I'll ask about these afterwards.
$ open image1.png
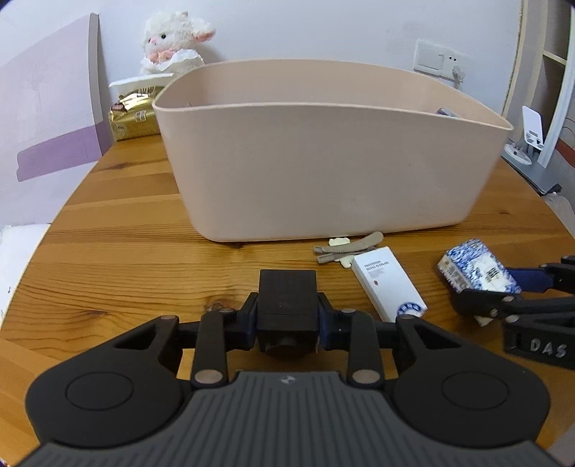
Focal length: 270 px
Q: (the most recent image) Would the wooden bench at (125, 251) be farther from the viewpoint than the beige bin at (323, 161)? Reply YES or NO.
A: YES.
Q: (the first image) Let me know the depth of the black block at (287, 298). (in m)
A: 0.132 m.
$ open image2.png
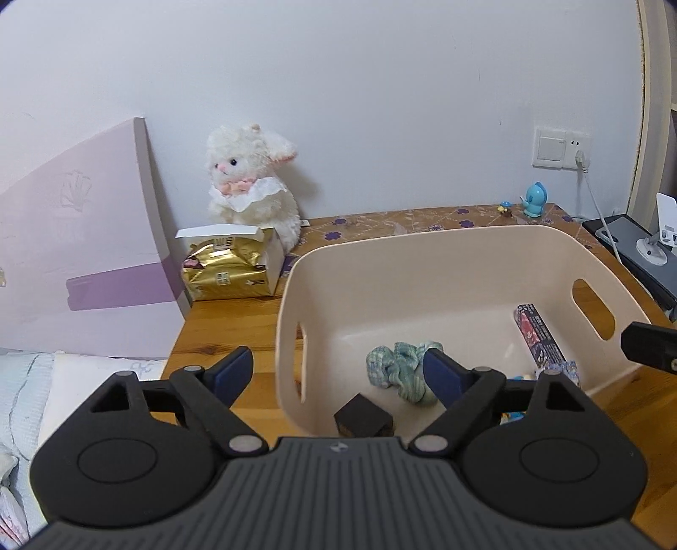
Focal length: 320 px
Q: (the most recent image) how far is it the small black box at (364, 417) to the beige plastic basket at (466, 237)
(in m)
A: 0.200 m.
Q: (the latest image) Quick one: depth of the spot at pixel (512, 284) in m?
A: 0.334 m.
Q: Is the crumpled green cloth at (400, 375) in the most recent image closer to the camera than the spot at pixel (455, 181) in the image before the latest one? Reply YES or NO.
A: NO.
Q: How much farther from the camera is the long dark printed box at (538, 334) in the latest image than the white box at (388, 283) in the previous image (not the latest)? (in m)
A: 0.118 m.
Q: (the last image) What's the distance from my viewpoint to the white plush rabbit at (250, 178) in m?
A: 0.471 m.
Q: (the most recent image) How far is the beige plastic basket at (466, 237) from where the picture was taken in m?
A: 0.305 m.
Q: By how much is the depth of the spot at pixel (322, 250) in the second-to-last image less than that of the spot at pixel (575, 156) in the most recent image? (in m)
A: 0.335 m.
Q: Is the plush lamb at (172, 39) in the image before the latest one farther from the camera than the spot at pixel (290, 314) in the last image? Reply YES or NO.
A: YES.
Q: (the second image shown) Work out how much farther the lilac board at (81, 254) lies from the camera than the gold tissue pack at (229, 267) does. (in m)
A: 0.117 m.
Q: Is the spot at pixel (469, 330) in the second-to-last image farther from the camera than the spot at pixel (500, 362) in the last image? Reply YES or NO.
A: NO.
